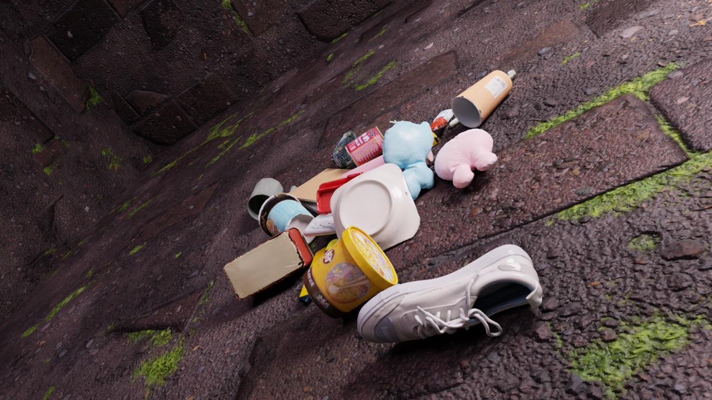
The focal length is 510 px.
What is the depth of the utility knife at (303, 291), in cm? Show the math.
Edges: (321, 248), (305, 305)
Actual size across the line of sight ~ 11.3 cm
Size in pixels = sqrt((321 - 305)**2 + (305 - 248)**2) = 59 px
Distance = focal length * actual size / size in pixels = 510 * 11.3 / 59 = 97.7 cm
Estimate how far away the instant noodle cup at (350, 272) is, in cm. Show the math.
Edges: (310, 298), (382, 250)
Actual size across the line of sight ~ 14.0 cm
Size in pixels = sqrt((382 - 310)**2 + (298 - 250)**2) = 87 px
Distance = focal length * actual size / size in pixels = 510 * 14.0 / 87 = 82.1 cm
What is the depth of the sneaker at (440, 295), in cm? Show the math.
Edges: (362, 338), (537, 274)
Actual size across the line of sight ~ 23.5 cm
Size in pixels = sqrt((537 - 362)**2 + (338 - 274)**2) = 186 px
Distance = focal length * actual size / size in pixels = 510 * 23.5 / 186 = 64.4 cm
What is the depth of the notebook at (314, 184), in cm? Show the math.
Edges: (298, 198), (345, 169)
Actual size across the line of sight ~ 13.6 cm
Size in pixels = sqrt((345 - 298)**2 + (198 - 169)**2) = 55 px
Distance = focal length * actual size / size in pixels = 510 * 13.6 / 55 = 126.1 cm
